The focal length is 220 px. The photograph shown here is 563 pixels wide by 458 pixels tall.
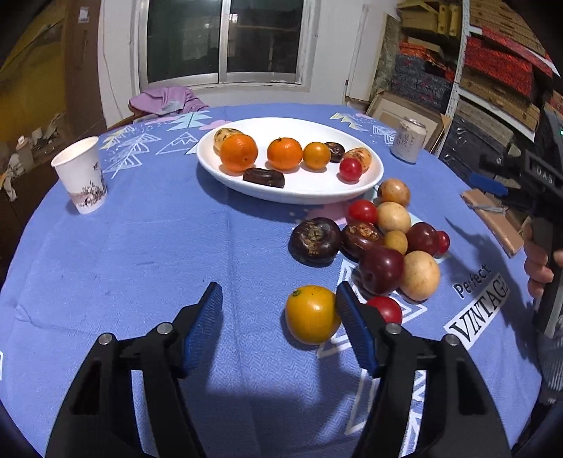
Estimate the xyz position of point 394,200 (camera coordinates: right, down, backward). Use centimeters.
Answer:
(13.4, -3.6, -22.2)

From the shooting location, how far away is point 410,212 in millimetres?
252

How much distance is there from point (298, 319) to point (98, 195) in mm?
277

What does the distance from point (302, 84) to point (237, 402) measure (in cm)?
164.3

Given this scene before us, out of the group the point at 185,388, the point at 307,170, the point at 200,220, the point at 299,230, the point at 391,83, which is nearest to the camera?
the point at 185,388

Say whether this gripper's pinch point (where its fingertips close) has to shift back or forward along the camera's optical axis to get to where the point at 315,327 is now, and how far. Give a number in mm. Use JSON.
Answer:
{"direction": "back", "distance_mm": 25}

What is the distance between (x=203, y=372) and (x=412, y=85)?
5.857 ft

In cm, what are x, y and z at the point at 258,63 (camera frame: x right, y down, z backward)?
(-13.1, -113.9, -113.4)

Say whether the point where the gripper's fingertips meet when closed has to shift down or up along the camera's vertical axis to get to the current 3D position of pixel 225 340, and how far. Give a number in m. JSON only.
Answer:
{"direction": "down", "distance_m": 0.037}

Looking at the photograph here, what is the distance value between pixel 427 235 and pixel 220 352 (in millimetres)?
203

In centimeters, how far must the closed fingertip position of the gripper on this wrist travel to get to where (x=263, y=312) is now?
3.0

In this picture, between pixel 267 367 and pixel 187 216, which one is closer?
pixel 267 367

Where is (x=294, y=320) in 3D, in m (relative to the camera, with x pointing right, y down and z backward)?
(0.009, 0.048, -0.110)

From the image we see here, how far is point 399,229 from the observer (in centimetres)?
19.8

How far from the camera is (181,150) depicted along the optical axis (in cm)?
32.2

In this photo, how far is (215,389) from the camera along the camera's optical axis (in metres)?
0.104

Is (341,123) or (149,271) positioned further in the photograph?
(341,123)

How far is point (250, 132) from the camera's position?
13.34 inches

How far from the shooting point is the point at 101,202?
0.214 metres

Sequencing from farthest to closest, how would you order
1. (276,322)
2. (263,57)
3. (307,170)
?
1. (263,57)
2. (307,170)
3. (276,322)

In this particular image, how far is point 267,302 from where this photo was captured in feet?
0.502

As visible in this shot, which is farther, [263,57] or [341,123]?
[263,57]

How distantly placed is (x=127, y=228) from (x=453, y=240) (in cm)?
39.4

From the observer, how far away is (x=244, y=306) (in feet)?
0.488

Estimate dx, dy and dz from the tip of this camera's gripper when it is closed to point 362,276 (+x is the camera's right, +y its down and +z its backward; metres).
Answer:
(0.066, 0.000, -0.028)

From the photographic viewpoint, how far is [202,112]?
1.558 ft

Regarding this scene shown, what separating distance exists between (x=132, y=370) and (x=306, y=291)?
12.9 centimetres
